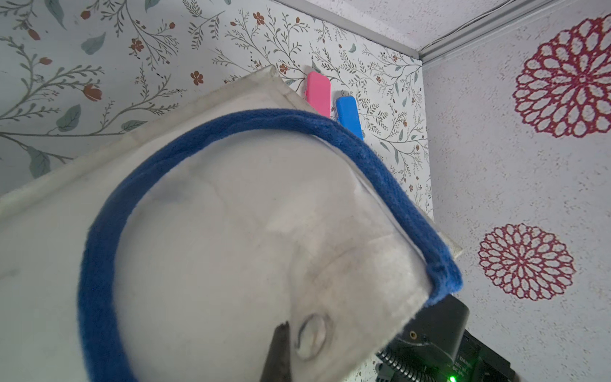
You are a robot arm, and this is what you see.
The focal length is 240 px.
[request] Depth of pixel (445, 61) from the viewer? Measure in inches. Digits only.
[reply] 27.4
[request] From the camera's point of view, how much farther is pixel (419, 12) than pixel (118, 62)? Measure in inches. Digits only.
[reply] 10.9
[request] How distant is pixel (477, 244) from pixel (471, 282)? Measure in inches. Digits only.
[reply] 4.0
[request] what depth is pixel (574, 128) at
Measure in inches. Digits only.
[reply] 20.4
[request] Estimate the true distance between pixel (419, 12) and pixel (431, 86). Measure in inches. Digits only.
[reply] 7.9
